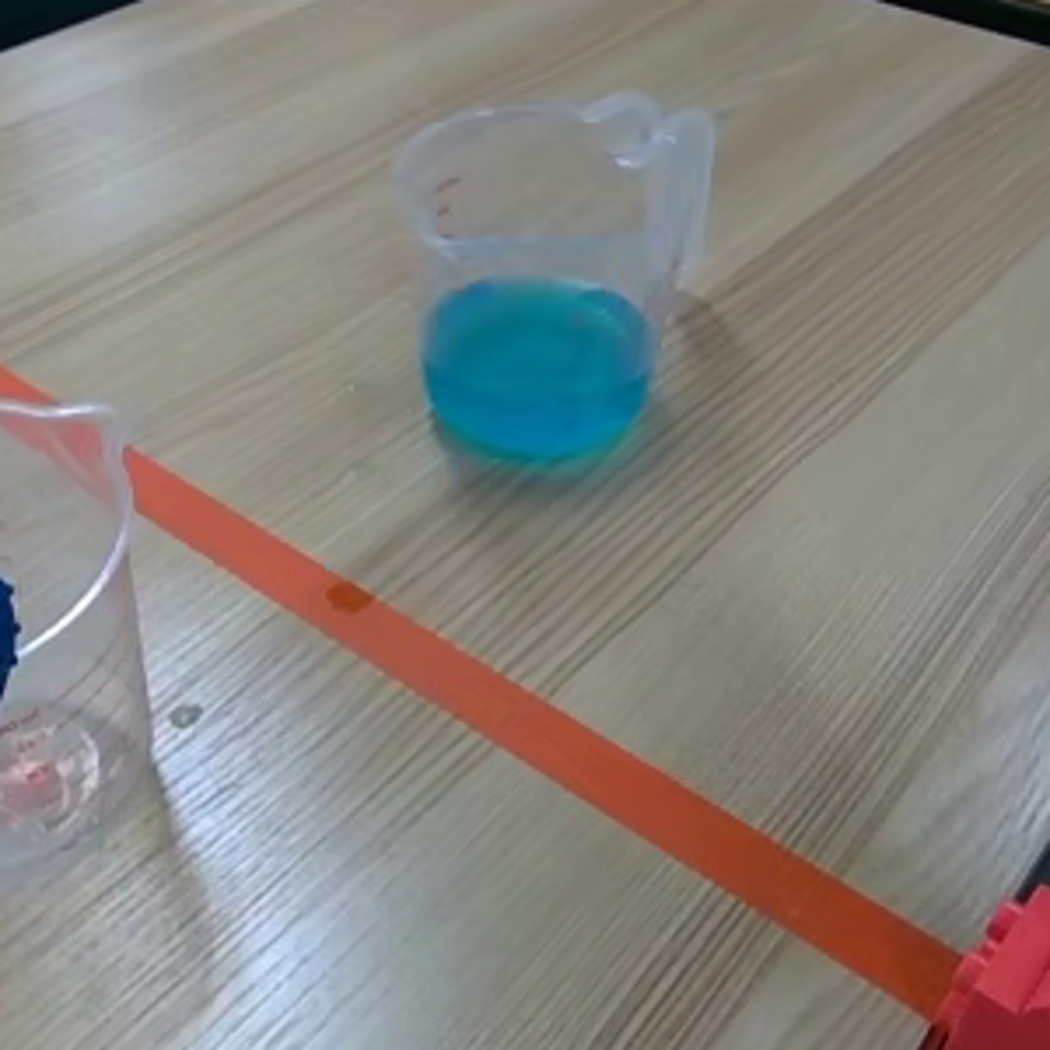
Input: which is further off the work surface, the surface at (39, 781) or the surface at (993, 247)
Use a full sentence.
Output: Of the surface at (39, 781) and the surface at (993, 247), the surface at (39, 781) is higher.
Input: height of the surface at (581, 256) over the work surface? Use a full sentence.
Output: Relative to the work surface, the height of the surface at (581, 256) is 7.5 cm.
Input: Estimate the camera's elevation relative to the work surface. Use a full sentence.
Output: The lens's height over the work surface is 27.8 cm.
